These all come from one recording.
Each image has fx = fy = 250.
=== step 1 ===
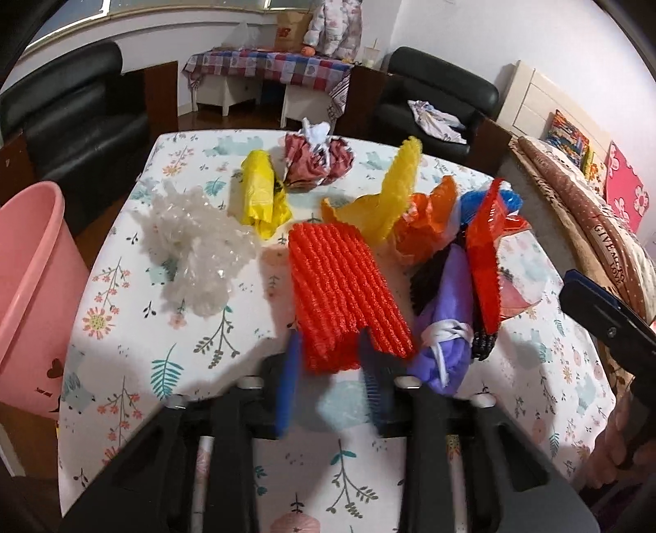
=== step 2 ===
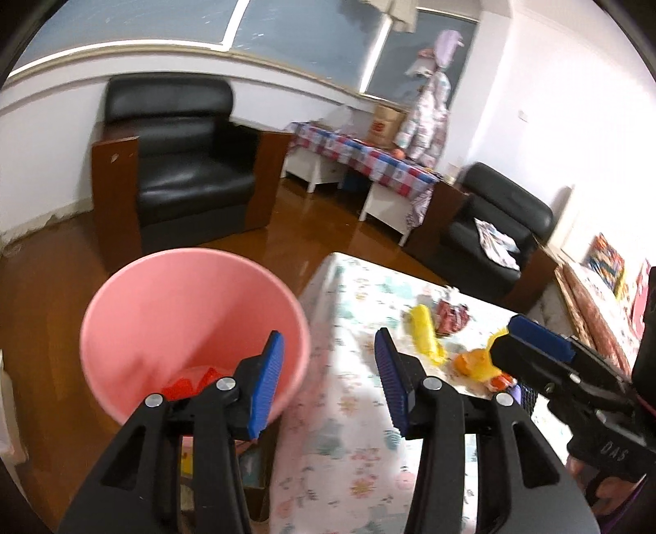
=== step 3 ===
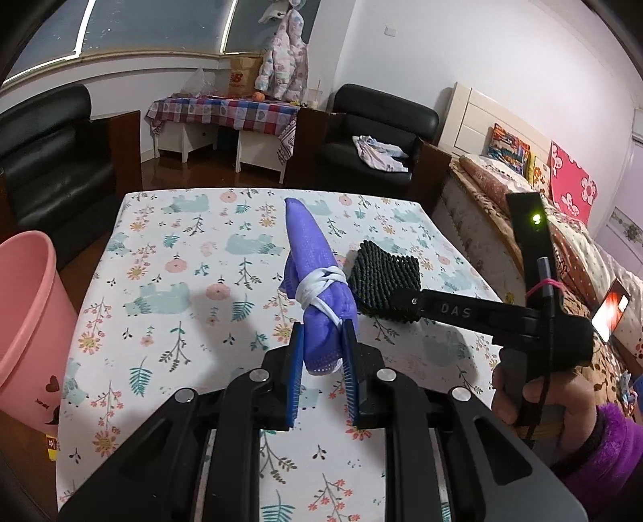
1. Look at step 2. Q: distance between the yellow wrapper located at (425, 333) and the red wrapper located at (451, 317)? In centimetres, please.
6.9 centimeters.
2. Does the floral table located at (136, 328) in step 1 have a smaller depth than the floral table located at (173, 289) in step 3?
Yes.
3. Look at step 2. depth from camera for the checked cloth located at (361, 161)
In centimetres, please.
164.5 centimeters.
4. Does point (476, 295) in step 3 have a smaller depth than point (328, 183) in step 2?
Yes.
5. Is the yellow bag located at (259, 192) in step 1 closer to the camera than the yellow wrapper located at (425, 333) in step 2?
Yes.
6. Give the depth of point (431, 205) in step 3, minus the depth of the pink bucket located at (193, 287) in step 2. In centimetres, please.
103.7 centimeters.
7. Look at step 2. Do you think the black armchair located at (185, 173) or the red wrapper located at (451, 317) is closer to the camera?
The red wrapper.
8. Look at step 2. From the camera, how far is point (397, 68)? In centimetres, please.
183.8 centimeters.
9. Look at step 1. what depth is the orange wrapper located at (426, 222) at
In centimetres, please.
15.2 centimeters.
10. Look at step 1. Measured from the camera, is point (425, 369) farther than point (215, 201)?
No.
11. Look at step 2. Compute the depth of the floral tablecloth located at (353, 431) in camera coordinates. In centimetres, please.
20.3 centimeters.
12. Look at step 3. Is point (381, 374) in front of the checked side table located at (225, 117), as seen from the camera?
Yes.
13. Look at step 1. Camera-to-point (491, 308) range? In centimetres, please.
11.9 centimeters.
